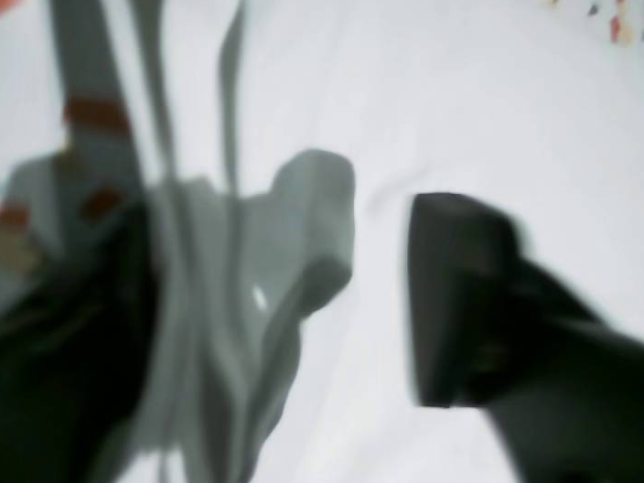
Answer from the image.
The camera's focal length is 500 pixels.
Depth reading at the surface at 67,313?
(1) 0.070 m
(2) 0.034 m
1
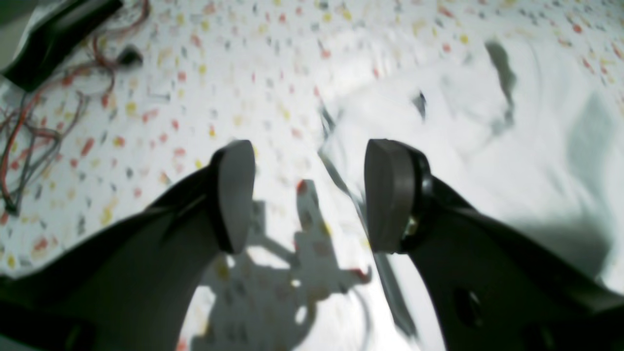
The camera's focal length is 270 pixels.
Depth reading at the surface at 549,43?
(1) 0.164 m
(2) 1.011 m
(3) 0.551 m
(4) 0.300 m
4
